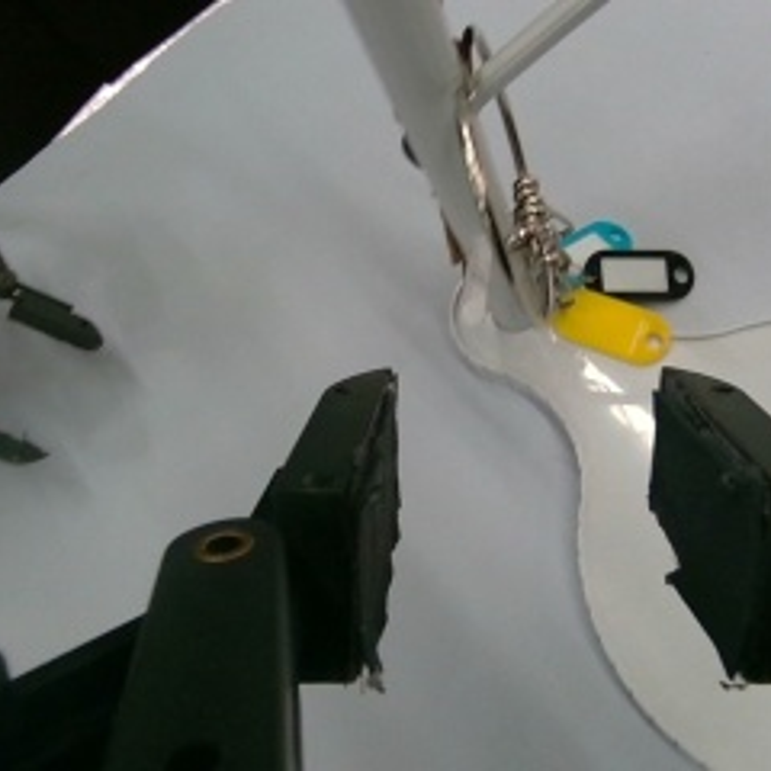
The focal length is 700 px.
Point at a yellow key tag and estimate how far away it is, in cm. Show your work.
Location: (615, 322)
Edge pixels: (604, 355), (622, 300)
Size in pixels = sqrt((622 - 604)^2 + (355 - 300)^2) = 58 px
Real size ≈ 2.3 cm
Distance = focal length * real size / size in pixels = 700 * 2.3 / 58 = 27.8 cm
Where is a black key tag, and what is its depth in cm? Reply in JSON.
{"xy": [640, 271], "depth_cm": 29.2}
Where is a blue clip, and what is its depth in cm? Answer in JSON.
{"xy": [599, 236], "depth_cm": 30.5}
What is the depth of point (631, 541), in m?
0.25
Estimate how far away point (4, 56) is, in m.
1.03
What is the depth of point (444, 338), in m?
0.31
